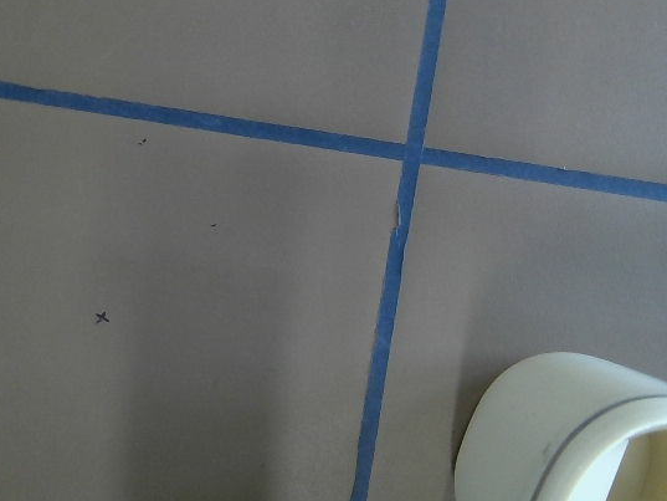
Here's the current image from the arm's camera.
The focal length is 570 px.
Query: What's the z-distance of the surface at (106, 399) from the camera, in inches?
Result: The depth is 13.6 inches.
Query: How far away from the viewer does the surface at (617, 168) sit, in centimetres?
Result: The surface at (617, 168) sits about 34.1 centimetres away.
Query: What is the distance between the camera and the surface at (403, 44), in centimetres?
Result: That's 34.0 centimetres.
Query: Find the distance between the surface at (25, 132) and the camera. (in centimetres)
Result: Depth: 34.2 centimetres.
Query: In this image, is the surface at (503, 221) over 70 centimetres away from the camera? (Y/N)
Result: N
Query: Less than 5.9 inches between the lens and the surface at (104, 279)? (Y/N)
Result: N
